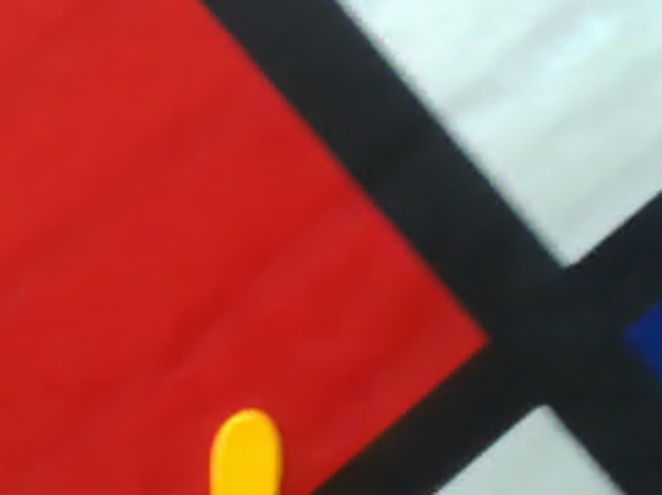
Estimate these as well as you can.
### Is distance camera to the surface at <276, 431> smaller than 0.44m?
Yes

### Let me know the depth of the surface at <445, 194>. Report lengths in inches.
About 12.4in from the camera.

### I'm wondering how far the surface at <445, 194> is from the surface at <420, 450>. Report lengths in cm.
About 6.5cm.

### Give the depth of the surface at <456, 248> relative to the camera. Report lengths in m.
About 0.316m.

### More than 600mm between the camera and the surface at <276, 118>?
No

